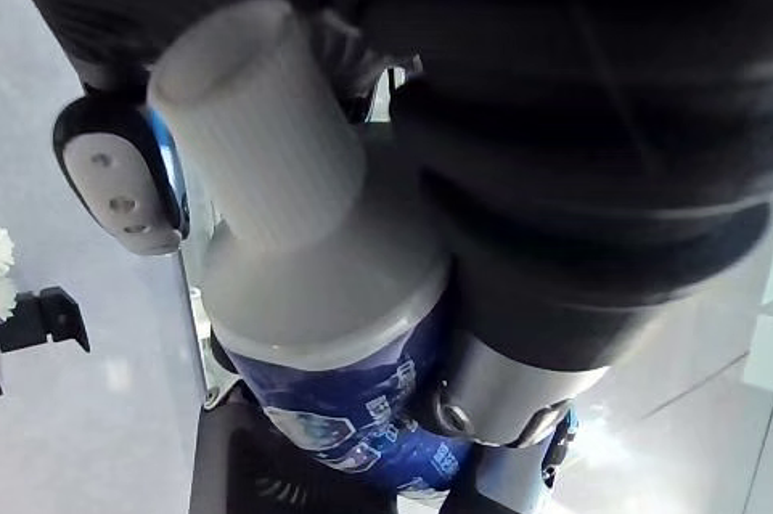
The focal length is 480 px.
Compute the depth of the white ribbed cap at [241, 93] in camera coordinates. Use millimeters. 66 mm
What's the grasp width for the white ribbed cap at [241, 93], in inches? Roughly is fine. 1 in
